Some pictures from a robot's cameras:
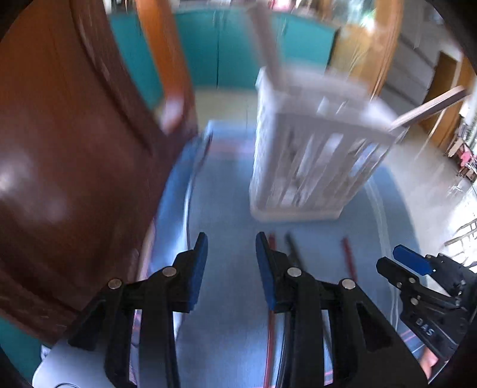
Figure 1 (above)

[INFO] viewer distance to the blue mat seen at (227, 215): 0.241 m.
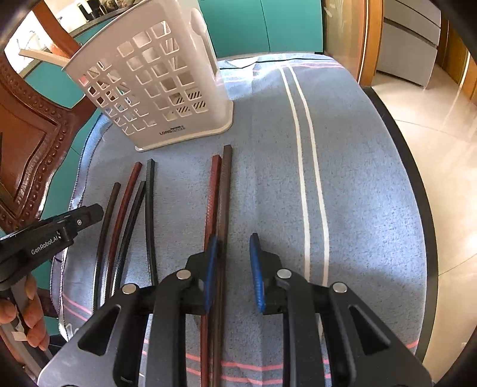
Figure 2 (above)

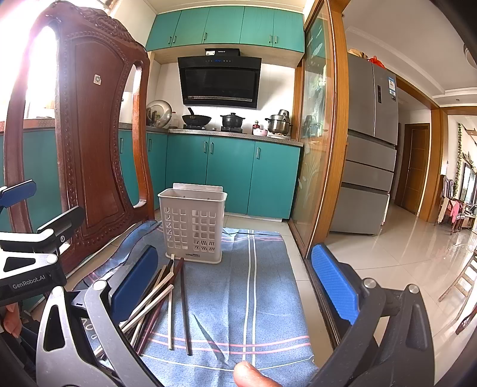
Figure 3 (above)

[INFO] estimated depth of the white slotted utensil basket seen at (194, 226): 0.378 m.
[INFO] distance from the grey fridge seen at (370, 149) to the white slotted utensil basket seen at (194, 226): 1.688 m.
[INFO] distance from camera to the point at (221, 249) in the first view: 0.214 m.
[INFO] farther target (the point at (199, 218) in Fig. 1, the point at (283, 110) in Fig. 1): The point at (199, 218) in Fig. 1.
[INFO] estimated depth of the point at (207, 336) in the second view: 0.098 m.
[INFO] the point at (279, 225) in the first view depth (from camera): 0.241 m.
